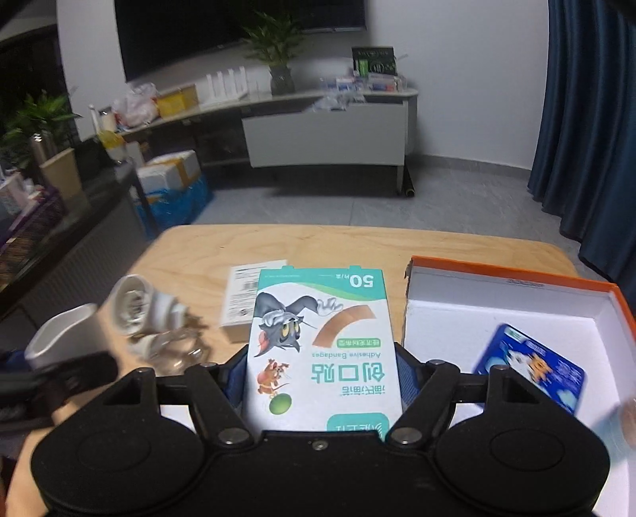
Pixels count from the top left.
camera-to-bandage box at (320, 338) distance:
5 inches
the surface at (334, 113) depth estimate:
35 inches
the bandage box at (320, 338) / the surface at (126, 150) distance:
59 inches
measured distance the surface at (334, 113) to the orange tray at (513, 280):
35 inches
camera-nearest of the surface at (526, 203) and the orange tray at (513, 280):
the orange tray at (513, 280)
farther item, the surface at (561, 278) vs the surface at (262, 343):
the surface at (561, 278)
